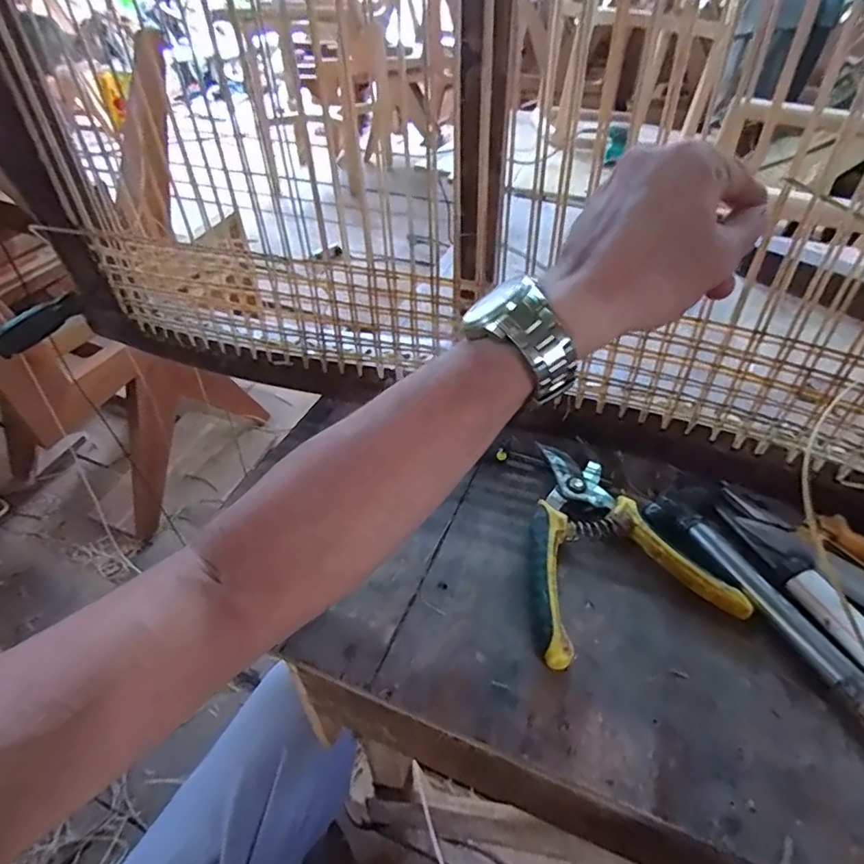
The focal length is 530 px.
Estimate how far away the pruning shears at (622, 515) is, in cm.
38.2
